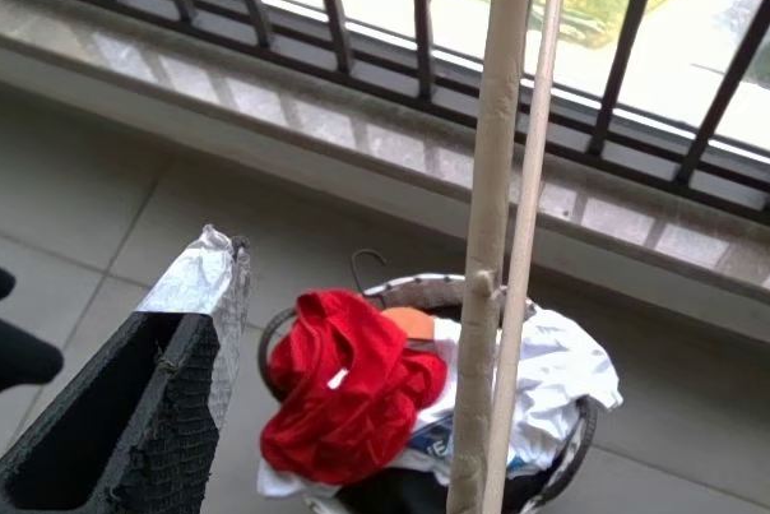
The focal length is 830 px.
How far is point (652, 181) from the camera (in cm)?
114.6
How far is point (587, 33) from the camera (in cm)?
100.3
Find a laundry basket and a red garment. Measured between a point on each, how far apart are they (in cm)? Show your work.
Laundry basket: pixel (425, 291), depth ≈ 109.5 cm
Red garment: pixel (339, 429), depth ≈ 93.3 cm
Offset in the image plane ≈ 17.6 cm
Depth offset = 109.5 - 93.3 = 16.2 cm
Straight-line distance = √(offset in the image plane² + depth offset²) = √(17.6² + 16.2²) = 23.9 cm
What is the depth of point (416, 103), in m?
1.185
